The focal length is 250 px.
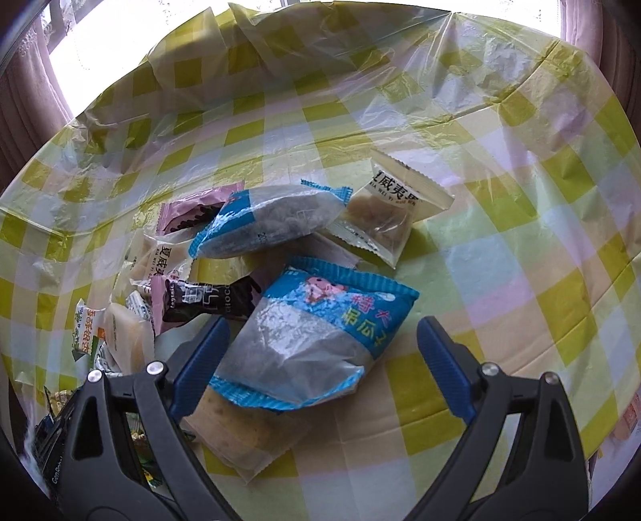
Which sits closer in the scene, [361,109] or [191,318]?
[191,318]

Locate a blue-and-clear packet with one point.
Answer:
[317,341]

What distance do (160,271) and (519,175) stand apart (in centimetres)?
32.2

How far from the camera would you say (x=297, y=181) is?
20.7 centimetres

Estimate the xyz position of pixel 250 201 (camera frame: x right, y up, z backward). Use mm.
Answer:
(-41, 26, -130)

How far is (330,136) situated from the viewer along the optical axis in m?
0.248

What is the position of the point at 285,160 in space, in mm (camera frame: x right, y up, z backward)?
(-38, 88, -231)

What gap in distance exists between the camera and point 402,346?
120mm

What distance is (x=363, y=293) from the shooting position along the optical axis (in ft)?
0.366

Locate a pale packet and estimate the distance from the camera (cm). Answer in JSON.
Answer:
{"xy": [396, 209], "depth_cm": 14.1}

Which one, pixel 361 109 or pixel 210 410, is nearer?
pixel 210 410

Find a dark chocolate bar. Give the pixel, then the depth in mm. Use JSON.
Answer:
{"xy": [204, 301], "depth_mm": 118}

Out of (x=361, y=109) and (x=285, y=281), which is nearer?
(x=285, y=281)

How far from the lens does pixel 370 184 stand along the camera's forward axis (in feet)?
0.473

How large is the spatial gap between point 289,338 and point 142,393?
6.2cm

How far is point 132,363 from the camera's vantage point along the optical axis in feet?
0.324

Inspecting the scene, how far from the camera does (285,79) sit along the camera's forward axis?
355mm

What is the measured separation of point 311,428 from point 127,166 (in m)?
0.468

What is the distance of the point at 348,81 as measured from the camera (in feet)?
1.068

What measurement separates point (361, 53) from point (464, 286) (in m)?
0.406
